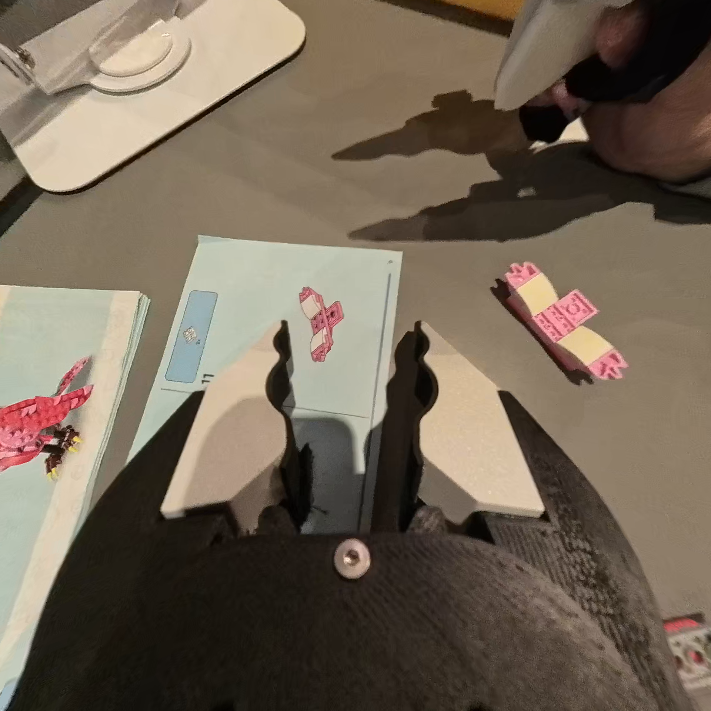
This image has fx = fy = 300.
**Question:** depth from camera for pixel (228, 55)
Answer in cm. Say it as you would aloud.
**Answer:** twenty-two centimetres

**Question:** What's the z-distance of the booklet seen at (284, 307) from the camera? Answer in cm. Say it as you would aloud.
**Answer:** seventeen centimetres

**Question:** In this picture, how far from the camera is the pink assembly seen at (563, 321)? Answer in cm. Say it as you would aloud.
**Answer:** fifteen centimetres

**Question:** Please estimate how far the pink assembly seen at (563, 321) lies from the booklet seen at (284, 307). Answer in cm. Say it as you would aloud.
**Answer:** fifteen centimetres

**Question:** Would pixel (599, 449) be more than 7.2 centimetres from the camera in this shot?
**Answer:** yep

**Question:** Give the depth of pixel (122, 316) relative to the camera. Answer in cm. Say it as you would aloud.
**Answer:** seventeen centimetres

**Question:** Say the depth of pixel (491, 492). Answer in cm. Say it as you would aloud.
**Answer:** six centimetres

